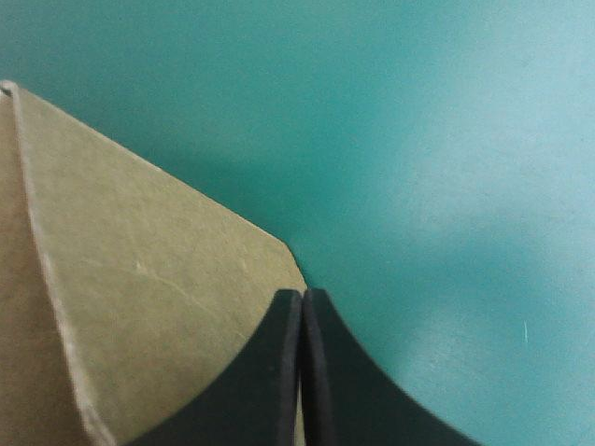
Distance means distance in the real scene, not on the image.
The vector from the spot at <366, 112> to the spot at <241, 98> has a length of 3.1 in.
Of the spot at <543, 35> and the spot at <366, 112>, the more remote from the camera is the spot at <366, 112>.
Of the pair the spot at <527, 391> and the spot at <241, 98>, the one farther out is the spot at <241, 98>.
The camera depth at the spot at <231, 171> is 11.1 in.
